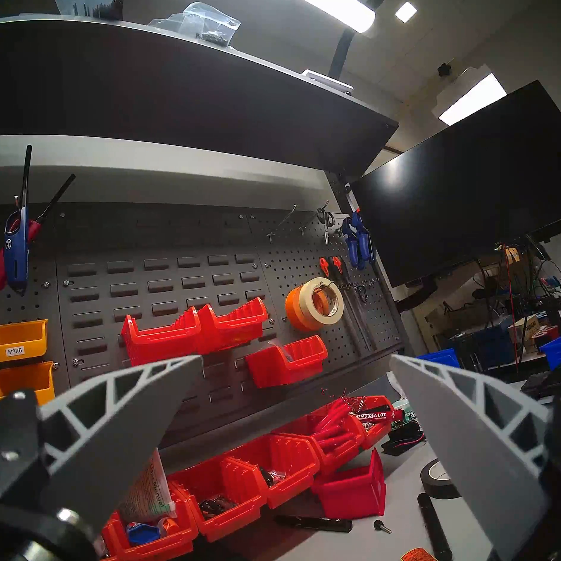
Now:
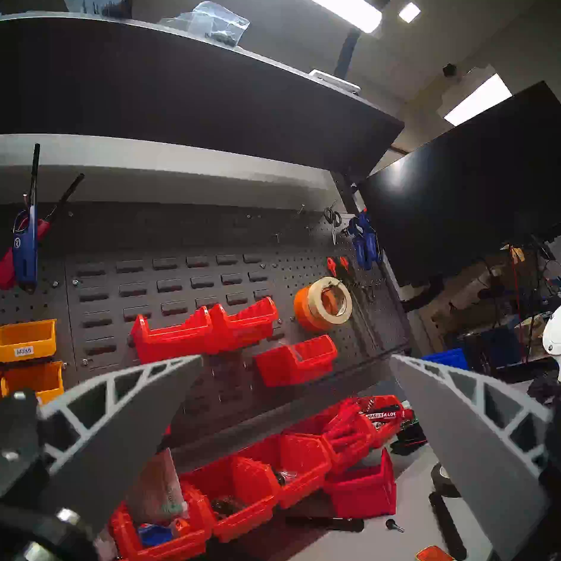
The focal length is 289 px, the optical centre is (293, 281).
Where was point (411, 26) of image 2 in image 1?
[407, 25]
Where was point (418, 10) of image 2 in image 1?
[414, 10]
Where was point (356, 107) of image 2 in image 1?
[349, 107]
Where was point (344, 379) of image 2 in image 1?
[336, 379]
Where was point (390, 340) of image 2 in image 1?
[383, 341]
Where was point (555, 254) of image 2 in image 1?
[550, 254]
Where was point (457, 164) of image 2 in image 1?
[450, 164]
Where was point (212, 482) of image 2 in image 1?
[200, 482]
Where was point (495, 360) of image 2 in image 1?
[487, 361]
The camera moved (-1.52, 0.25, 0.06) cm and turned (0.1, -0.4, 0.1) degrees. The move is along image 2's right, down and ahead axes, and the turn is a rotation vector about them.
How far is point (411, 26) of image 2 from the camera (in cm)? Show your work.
Same point in image 1: (407, 25)
Lens distortion: too large to triangulate
Depth ≈ 177.0 cm
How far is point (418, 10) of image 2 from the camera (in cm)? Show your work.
Same point in image 1: (414, 10)
Lens distortion: too large to triangulate
Depth ≈ 158.9 cm
